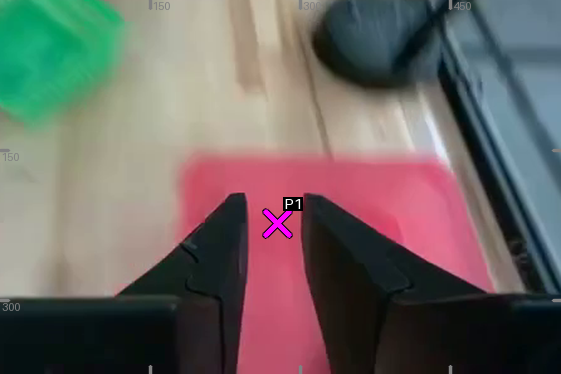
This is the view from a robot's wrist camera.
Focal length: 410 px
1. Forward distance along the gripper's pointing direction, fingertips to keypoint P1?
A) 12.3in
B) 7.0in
B
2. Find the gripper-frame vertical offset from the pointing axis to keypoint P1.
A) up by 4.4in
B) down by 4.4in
B
